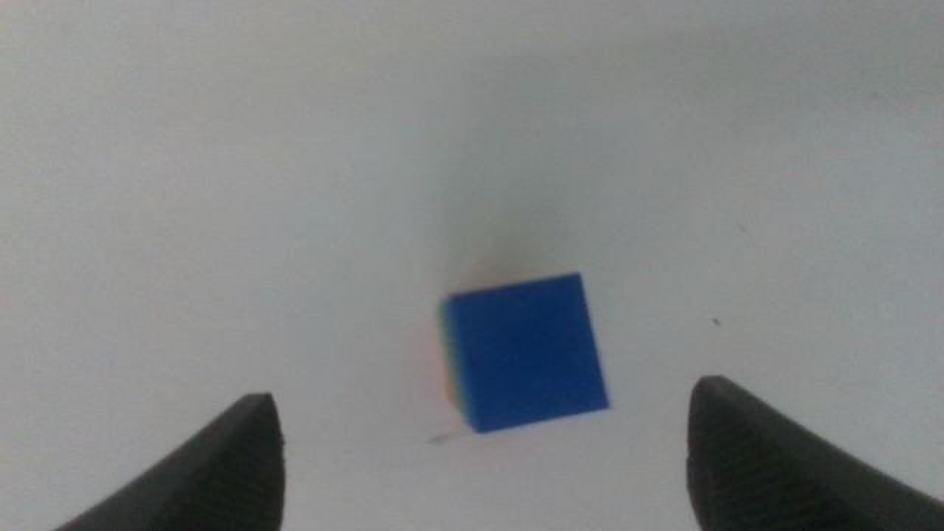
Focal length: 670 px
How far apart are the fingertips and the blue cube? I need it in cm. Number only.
15
